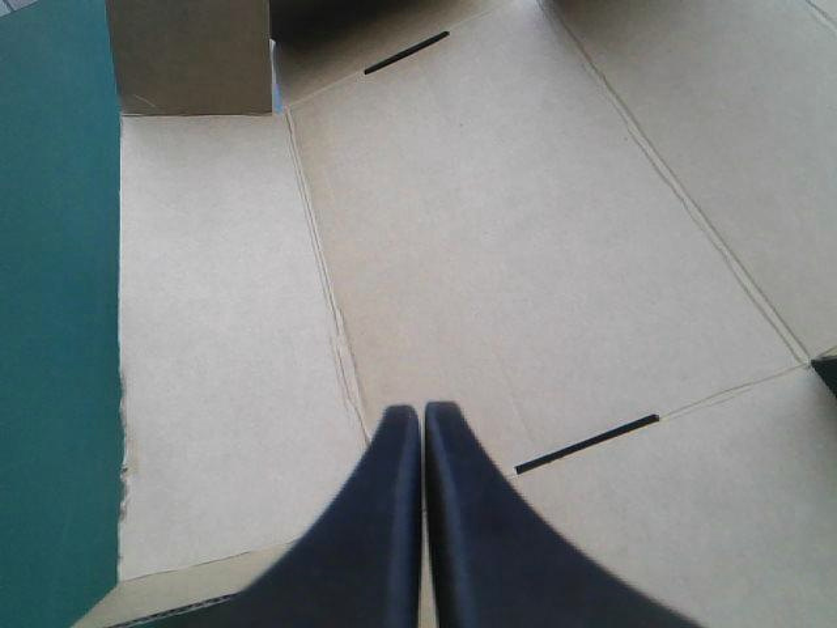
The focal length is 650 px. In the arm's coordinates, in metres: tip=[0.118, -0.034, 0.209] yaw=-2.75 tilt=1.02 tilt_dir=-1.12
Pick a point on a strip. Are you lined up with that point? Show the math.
Strip: pixel (649, 419)
Going straight down, the gripper lands at: (465, 615)
Gap right in the picture ≈ 0.080 m
Gap up in the picture ≈ 0.069 m
Picture right, in the arm's axes = (cos(yaw), sin(yaw)) = (cos(-2.75), sin(-2.75)) = (-0.924, -0.382)
Picture up, in the arm's axes = (-sin(yaw), cos(yaw)) = (0.382, -0.924)
Move = gap right * picture right + gap up * picture up = 0.080 * (-0.924, -0.382) + 0.069 * (0.382, -0.924) = (-0.048, -0.094) m
Goal = tip + move = (0.118, -0.034) + (-0.048, -0.094) = (0.070, -0.128) m
Distance to move = sqrt((-0.048)^2 + (-0.094)^2) = 0.106 m
Lined up (within 0.02 m)? 0.106 >= 0.02, so no
